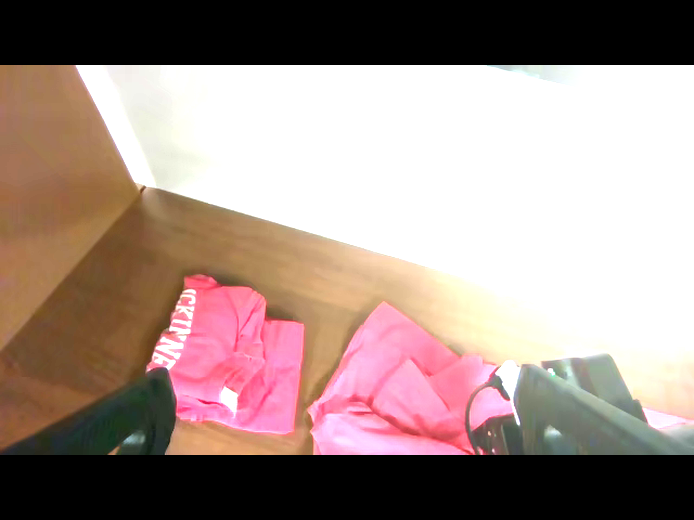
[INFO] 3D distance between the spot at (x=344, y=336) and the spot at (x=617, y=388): 40.2 centimeters.
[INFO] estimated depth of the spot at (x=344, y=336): 64.1 centimeters.
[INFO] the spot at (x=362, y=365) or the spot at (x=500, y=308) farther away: The spot at (x=500, y=308).
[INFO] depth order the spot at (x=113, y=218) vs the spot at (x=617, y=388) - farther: The spot at (x=113, y=218).
